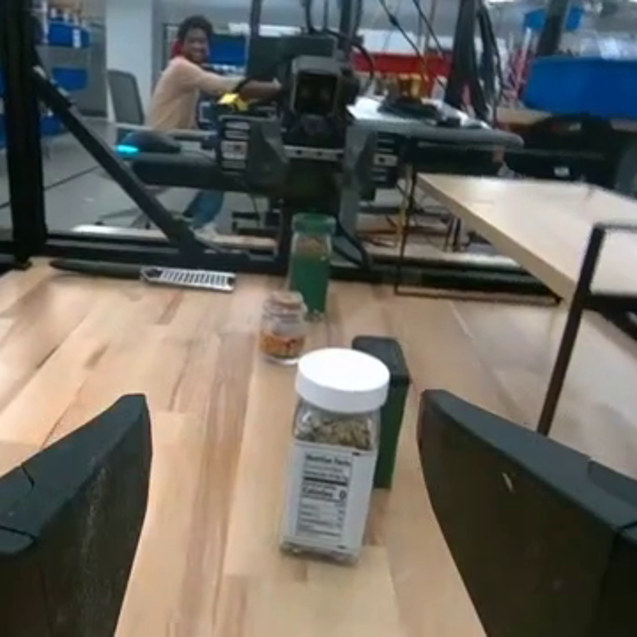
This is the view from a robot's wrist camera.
How far is the white-lidded jar @ 333,455 in front of your fingers, counting only the direction they point?
Options: 22 centimeters | 14 centimeters
=> 14 centimeters
Homework: given the wrist camera view, must the robot's hand move up or down to point directly at the white-lidded jar @ 333,455?
Options: up | down
=> down
In order to align with the white-lidded jar @ 333,455, should the arm translate left or right?
Options: right | left
=> right
